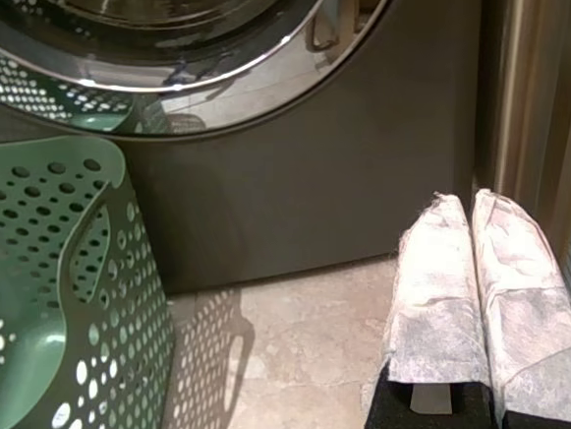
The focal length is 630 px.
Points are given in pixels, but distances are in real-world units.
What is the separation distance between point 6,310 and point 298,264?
1.257 ft

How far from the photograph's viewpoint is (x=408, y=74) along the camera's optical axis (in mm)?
725

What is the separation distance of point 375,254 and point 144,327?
336 mm

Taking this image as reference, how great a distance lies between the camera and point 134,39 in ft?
2.260

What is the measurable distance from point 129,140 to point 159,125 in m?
0.041

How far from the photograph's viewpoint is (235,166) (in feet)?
2.614

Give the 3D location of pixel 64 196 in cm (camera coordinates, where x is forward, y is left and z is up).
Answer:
(80.8, 25.0, 2.0)

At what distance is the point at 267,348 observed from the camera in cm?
88.5

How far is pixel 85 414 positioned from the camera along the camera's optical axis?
2.040ft

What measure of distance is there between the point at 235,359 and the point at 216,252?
148mm

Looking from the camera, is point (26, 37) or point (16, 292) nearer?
point (26, 37)

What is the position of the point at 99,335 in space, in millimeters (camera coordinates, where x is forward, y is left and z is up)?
(644, 170, -114)

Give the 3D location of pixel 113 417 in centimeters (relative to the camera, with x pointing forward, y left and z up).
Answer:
(68.2, 16.9, -20.6)

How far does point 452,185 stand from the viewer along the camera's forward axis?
2.793 feet

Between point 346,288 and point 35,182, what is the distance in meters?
0.416

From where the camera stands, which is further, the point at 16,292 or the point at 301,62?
the point at 16,292

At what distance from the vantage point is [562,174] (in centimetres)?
38.6

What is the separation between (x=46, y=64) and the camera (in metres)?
0.687

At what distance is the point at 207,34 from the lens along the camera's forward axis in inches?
26.90

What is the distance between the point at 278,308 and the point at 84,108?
1.226 feet
